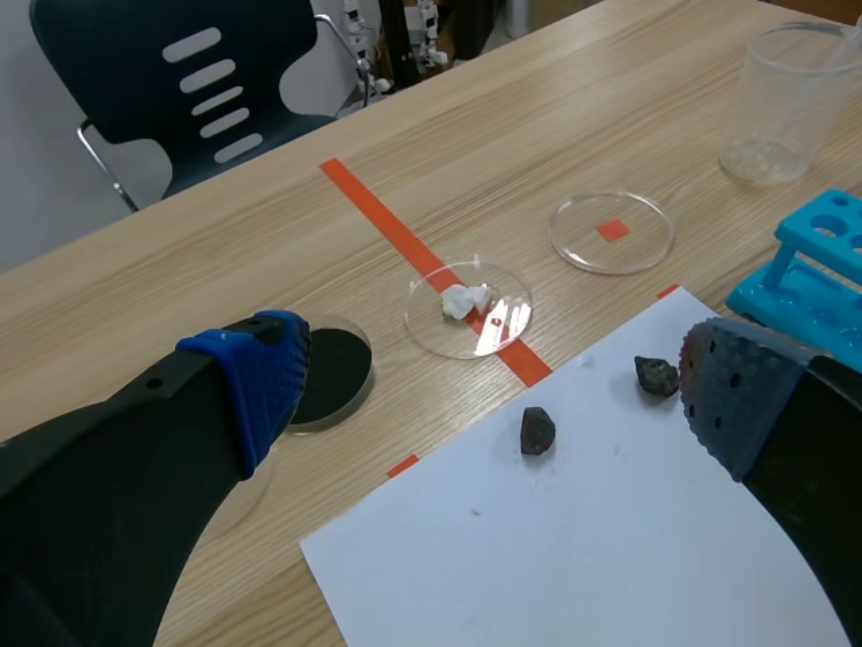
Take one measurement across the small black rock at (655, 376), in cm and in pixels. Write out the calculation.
True size: about 2.1 cm
Edges: (654, 394), (658, 359)
Apparent size = sqrt((658 - 654)^2 + (394 - 359)^2) = 35 px
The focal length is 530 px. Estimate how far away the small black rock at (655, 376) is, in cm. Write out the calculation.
Distance from the camera = focal length * true size / apparent size = 530 * 2.1 / 35 = 31.8 cm
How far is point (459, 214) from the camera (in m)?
0.445
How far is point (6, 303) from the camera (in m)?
0.448
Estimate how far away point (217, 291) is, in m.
0.425
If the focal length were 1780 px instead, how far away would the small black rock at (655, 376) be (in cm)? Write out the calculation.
Distance from the camera = focal length * true size / apparent size = 1780 * 2.1 / 35 = 106.8 cm
